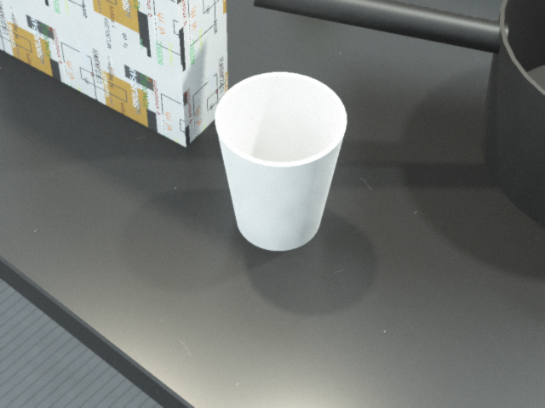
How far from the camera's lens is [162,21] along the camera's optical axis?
0.826 metres

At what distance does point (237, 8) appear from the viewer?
39.81 inches

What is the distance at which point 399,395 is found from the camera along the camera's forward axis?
77.3 centimetres

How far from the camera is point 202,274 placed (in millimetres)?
834

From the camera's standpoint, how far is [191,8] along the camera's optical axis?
2.695 feet

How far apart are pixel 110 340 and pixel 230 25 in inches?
12.43

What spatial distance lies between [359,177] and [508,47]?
148 millimetres

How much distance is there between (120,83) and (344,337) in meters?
0.259

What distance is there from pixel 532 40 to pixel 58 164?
0.369m

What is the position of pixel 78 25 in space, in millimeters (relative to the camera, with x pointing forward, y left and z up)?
(888, 140, 129)

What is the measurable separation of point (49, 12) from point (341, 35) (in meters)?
0.237

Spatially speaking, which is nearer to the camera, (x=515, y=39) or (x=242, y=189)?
(x=242, y=189)

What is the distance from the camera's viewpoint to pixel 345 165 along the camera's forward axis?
90.0 centimetres

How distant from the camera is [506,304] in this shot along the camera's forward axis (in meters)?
0.820

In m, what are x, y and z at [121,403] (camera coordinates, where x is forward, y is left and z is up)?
(1.622, 0.200, -0.264)

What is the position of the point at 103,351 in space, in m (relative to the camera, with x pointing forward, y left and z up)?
(0.811, 0.112, -0.098)

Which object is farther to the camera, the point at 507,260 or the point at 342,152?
the point at 342,152

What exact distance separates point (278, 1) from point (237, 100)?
7.1cm

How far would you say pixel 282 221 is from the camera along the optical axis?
0.816m

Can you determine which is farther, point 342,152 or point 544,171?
point 342,152

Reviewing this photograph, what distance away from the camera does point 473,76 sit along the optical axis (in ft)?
3.159
